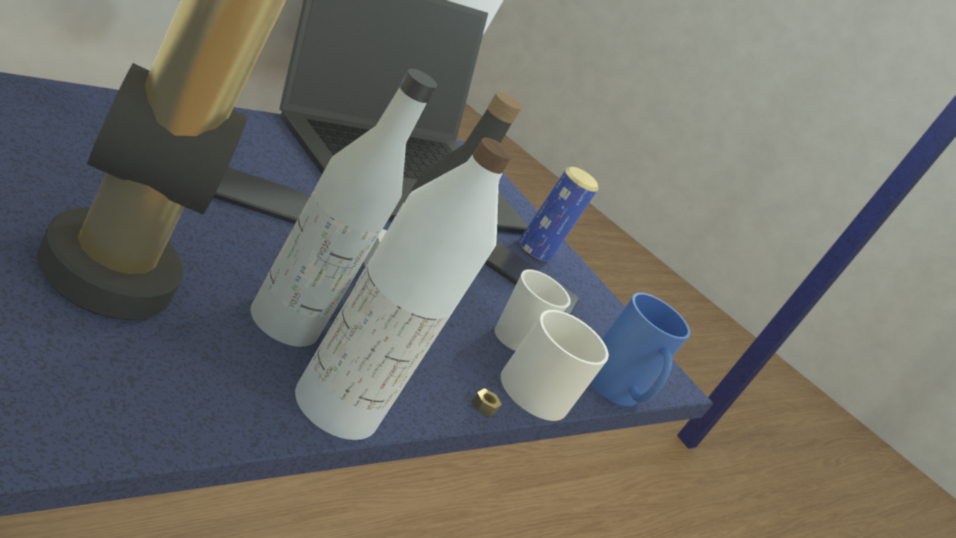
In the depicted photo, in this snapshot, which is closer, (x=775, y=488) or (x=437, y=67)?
(x=437, y=67)

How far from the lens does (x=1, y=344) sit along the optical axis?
36.55 inches

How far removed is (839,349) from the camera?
3.902m

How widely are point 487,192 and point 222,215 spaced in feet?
1.376

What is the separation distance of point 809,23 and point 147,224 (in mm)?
3172

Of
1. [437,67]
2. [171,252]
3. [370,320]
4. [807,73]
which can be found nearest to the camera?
[370,320]

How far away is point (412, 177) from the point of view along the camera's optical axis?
61.68 inches

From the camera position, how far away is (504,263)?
59.54 inches

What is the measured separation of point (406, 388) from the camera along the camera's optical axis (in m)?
1.178

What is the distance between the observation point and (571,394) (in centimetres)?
125.7

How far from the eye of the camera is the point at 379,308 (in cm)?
99.4

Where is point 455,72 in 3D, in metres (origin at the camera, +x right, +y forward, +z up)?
(-0.035, 1.714, 0.298)

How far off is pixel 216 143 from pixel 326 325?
0.289 metres

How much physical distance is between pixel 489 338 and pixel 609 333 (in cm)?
15.0

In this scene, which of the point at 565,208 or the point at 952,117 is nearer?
the point at 565,208

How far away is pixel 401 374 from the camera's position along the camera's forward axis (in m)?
1.033

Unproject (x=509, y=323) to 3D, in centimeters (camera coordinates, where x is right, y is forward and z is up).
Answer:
(3.8, 134.4, -6.4)

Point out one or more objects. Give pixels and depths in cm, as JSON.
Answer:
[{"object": "bottle", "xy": [405, 297], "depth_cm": 98.2}, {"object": "nut", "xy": [486, 403], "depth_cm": 120.8}]
